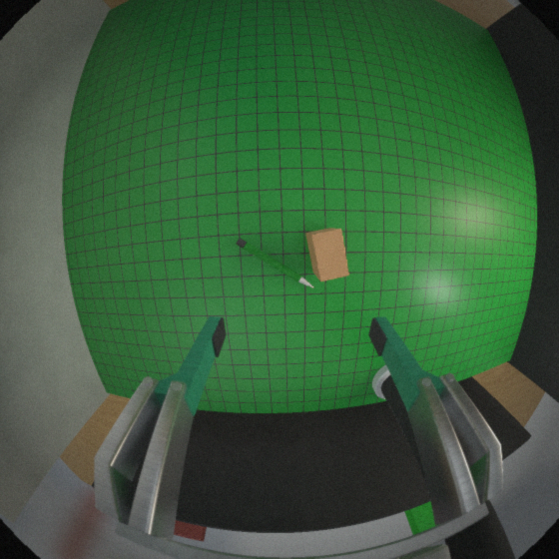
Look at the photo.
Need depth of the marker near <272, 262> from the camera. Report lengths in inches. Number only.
13.7

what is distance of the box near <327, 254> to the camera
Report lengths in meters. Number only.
0.290

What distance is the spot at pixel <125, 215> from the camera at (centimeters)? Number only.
33.6

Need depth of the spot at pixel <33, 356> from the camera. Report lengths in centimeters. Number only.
23.4

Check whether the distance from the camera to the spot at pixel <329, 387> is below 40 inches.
Yes

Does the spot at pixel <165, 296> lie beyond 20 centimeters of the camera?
Yes

